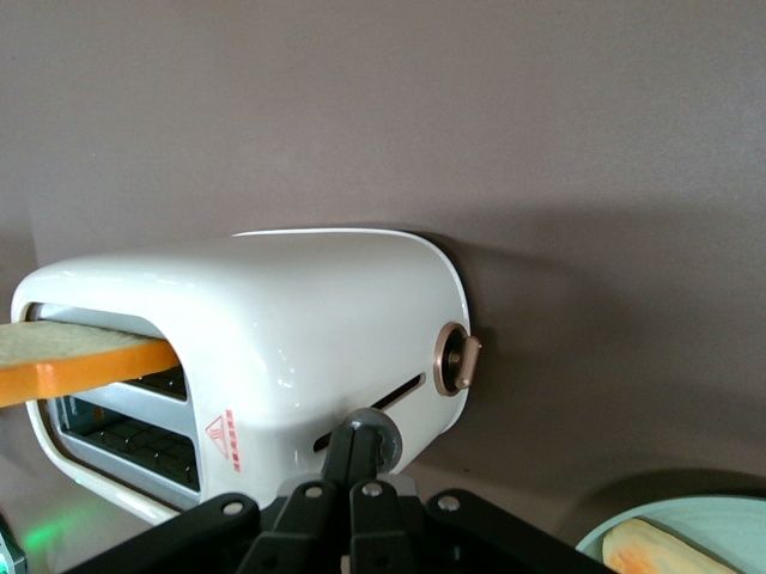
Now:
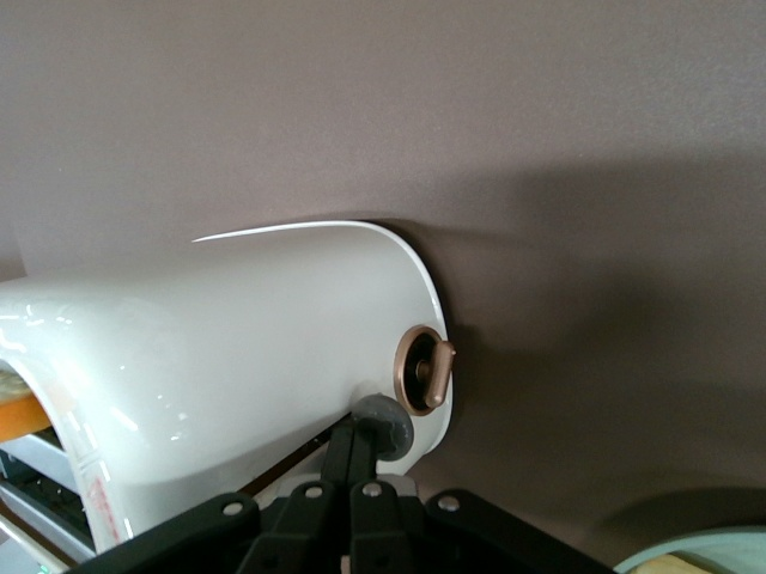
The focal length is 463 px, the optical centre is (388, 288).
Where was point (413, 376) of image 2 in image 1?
[446, 362]
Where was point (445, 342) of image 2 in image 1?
[473, 337]
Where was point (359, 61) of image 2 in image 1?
[414, 99]
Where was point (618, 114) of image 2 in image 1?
[626, 169]
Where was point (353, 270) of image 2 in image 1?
[407, 273]
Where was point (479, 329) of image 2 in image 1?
[495, 331]
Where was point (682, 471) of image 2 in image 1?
[652, 454]
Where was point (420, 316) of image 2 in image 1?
[453, 315]
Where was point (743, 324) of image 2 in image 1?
[708, 339]
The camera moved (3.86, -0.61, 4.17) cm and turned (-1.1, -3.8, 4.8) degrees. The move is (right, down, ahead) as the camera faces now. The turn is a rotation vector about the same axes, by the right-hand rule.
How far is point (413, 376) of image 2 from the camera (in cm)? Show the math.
Match in image 1: (446, 362)
Lens distortion: small
Corrected for the turn = (446, 362) rotated by (1.1, 3.8, -4.8) degrees = (483, 347)
Disparity in x = 483 - 413 = 70 px
Pixels from centre = 483 - 388 = 95 px
Depth = (focal length * move right - pixels from centre * move ahead) / disparity = (463 * 3.86 - 95 * 4.17) / 70 = (1787.18 - 396.15) / 70 = 1391.03 / 70 = 19.9 cm
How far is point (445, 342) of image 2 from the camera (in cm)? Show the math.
Match in image 1: (473, 337)
Lens distortion: small
Corrected for the turn = (473, 337) rotated by (1.1, 3.8, -4.8) degrees = (508, 320)
Disparity in x = 508 - 445 = 63 px
Pixels from centre = 508 - 388 = 120 px
Depth = (focal length * move right - pixels from centre * move ahead) / disparity = (463 * 3.86 - 120 * 4.17) / 63 = (1787.18 - 500.4) / 63 = 1286.78 / 63 = 20.4 cm
